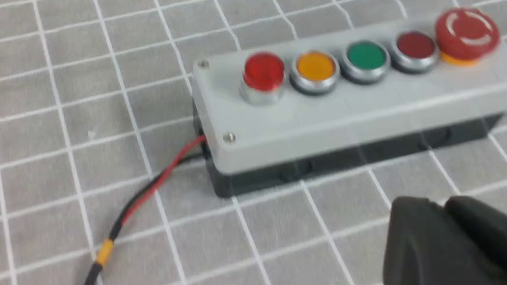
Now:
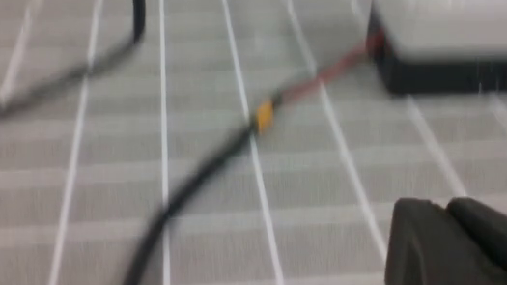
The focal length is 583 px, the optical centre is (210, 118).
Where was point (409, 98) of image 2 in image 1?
[234, 198]
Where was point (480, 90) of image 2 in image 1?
[291, 181]
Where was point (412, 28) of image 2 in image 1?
[225, 159]
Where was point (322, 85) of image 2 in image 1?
[157, 194]
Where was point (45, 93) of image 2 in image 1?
out of view
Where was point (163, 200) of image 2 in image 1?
out of view
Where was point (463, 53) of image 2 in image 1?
[271, 164]
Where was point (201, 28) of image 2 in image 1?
[34, 130]
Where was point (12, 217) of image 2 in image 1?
out of view
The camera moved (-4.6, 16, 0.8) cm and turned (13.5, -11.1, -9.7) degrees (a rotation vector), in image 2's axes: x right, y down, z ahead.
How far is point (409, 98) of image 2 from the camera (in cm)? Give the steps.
Same point in image 1: (234, 198)
Lens distortion: small
Without the rotation = (234, 198) rotated by (-13.5, 11.1, 9.7) degrees = (327, 363)
Shift in y = 363 − 98 = 265 px
Pixels from centre = 363 − 118 = 245 px
Depth = (focal length × move down − pixels from centre × move ahead) / shift = (583 × 16 − 245 × 0.8) / 265 = (9328 − 196) / 265 = 9132 / 265 = 34.5 cm
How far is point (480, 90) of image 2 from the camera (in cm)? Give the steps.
Same point in image 1: (291, 181)
Lens distortion: small
Without the rotation = (291, 181) rotated by (-13.5, 11.1, 9.7) degrees = (394, 358)
Shift in y = 358 − 90 = 268 px
Pixels from centre = 358 − 118 = 240 px
Depth = (focal length × move down − pixels from centre × move ahead) / shift = (583 × 16 − 240 × 0.8) / 268 = (9328 − 192) / 268 = 9136 / 268 = 34.1 cm
